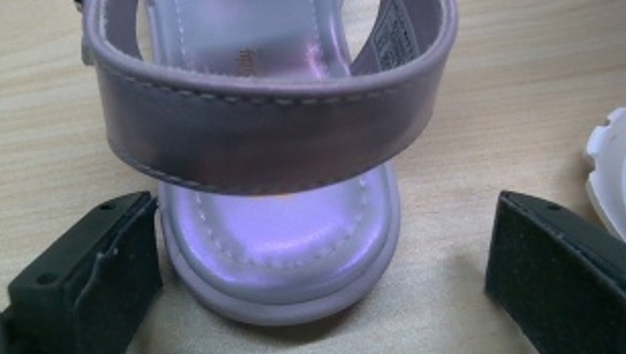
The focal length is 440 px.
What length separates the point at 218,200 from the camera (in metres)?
0.098

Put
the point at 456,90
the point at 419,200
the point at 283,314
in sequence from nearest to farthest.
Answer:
1. the point at 283,314
2. the point at 419,200
3. the point at 456,90

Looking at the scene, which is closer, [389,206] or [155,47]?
[389,206]

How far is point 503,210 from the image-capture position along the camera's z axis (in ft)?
0.283

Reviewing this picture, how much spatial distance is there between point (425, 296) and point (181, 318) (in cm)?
5.6

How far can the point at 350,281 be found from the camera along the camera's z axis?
0.304 ft

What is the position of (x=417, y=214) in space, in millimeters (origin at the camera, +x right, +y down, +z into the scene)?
(26, 10, 113)

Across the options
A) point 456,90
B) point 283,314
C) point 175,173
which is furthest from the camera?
point 456,90

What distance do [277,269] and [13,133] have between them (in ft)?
0.288

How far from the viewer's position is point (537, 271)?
78mm

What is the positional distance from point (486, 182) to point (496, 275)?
3.6 centimetres

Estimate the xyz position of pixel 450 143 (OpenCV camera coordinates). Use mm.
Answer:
(38, -9, 126)

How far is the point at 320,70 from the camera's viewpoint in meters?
0.127

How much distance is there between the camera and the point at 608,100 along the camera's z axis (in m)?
0.139

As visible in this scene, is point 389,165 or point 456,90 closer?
point 389,165

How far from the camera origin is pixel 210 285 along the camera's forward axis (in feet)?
0.297

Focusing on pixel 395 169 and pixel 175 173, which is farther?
pixel 395 169

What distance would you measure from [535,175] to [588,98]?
0.120ft

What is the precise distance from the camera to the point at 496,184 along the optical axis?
0.120 m

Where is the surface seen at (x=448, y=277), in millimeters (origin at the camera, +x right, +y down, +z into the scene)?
(32, 24, 105)

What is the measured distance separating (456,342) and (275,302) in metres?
0.041

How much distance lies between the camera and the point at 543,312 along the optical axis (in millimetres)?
77
